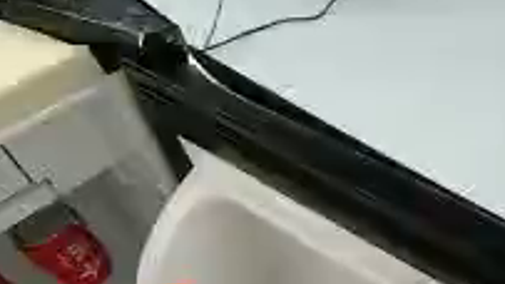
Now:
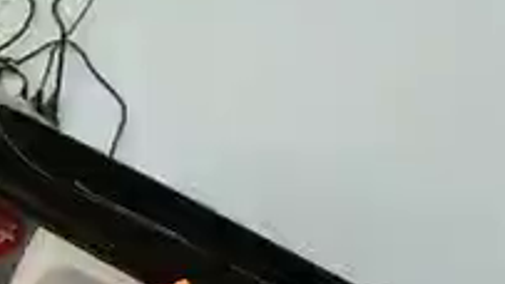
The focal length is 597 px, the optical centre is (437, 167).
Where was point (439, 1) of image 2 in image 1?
[503, 119]
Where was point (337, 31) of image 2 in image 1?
[404, 140]
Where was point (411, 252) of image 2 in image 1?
out of view
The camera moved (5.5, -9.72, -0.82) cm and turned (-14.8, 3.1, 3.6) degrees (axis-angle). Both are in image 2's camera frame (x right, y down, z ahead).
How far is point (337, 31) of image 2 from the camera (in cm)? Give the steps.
Same point in image 1: (404, 140)
Lens distortion: small
With the camera's turn undone = (404, 140) rotated by (14.8, -3.1, -3.6) degrees = (362, -17)
Parallax in y = -17 - 31 = -48 px
Pixels from centre = -17 - 167 = -184 px
Depth = (focal length * move down - pixels from centre * move ahead) / parallax = (597 * (-9.72) - (-184) * (-0.82)) / (-48) = (-5802.84 - 150.88) / (-48) = -5953.72 / (-48) = 124.0 cm
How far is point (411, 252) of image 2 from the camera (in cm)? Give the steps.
Same point in image 1: out of view, so can't triangulate
Depth by eye ≈ 108.0 cm
